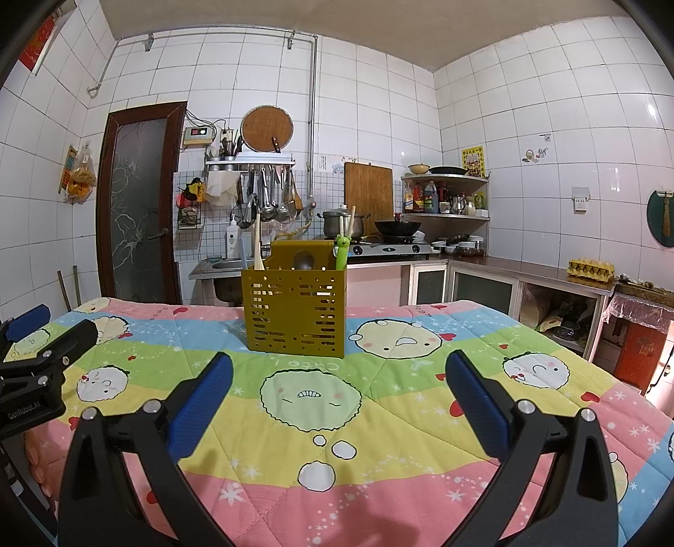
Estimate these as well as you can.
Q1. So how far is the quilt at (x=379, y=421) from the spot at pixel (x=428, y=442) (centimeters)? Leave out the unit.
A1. 5

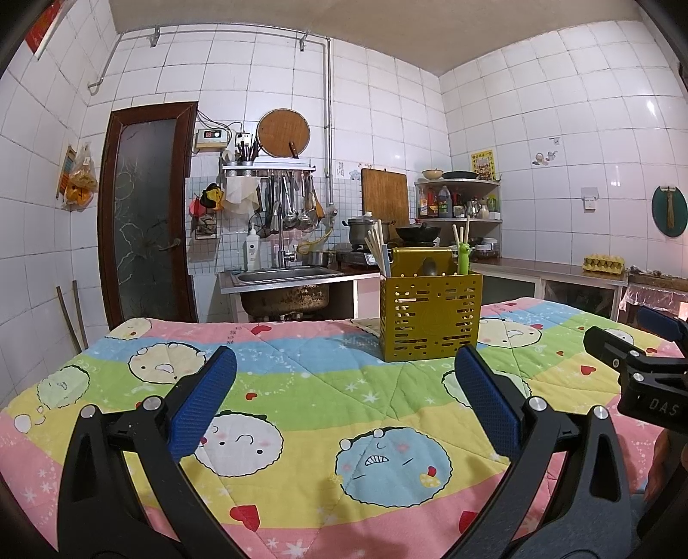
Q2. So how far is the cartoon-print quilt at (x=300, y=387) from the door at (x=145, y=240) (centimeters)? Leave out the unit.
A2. 154

